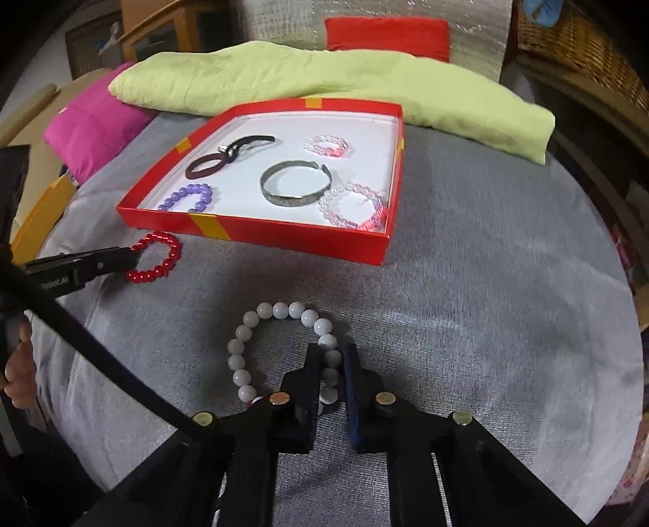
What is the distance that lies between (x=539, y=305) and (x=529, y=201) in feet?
0.515

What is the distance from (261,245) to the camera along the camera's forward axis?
0.574 feet

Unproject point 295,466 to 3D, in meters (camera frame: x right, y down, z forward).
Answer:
(-0.017, 0.093, 0.103)

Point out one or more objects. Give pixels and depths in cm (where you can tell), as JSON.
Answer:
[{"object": "red bracelet", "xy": [162, 259]}, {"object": "white bead bracelet", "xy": [264, 324]}, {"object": "tray", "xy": [283, 235], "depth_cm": 15.8}]

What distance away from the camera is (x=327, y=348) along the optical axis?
0.129 m

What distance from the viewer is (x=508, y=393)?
11.3 centimetres

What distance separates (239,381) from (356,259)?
104mm

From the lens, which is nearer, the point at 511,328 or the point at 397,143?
the point at 511,328

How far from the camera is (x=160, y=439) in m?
0.104

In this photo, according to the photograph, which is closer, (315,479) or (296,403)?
(296,403)

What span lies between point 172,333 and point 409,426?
0.490 ft

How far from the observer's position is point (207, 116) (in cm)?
34.9

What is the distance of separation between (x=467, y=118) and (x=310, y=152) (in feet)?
0.790

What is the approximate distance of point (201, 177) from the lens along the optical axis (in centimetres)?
22.8

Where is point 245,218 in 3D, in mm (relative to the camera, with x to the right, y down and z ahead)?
(-54, -44, 152)

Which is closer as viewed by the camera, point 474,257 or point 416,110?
point 474,257

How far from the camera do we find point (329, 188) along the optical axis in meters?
0.201

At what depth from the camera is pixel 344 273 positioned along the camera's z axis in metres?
0.160
